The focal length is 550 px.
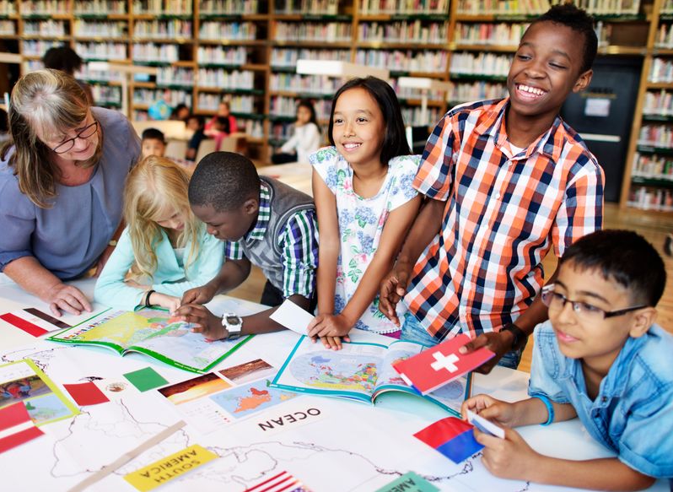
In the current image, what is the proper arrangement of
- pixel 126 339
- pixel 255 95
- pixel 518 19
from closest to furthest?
pixel 126 339, pixel 518 19, pixel 255 95

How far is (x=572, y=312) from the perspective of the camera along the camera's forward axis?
874mm

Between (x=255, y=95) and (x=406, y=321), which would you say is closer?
(x=406, y=321)

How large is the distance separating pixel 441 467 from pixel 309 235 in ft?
2.48

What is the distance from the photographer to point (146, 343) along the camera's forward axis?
51.1 inches

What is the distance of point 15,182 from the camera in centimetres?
153

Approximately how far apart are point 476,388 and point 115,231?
4.11ft

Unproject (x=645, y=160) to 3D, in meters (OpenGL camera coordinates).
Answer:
(3.71, 1.02, -6.64)

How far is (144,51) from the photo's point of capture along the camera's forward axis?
916cm

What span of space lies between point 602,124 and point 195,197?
22.6ft

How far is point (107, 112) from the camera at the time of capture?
1777mm

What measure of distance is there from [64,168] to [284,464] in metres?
1.16

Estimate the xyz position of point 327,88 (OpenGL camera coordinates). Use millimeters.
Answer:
(-127, 2261, -7934)

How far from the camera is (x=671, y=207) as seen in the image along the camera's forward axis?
6613 mm

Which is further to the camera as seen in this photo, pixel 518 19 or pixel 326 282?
pixel 518 19

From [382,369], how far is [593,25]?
85 cm

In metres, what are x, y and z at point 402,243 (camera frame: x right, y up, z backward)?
(0.18, 0.01, -1.50)

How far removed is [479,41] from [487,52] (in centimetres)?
18

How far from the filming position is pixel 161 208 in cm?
151

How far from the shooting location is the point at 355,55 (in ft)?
25.3

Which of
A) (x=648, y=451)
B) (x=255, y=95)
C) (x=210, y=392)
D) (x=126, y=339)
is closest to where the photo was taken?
(x=648, y=451)

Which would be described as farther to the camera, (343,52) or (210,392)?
(343,52)

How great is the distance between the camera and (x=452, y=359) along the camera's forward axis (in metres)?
1.04
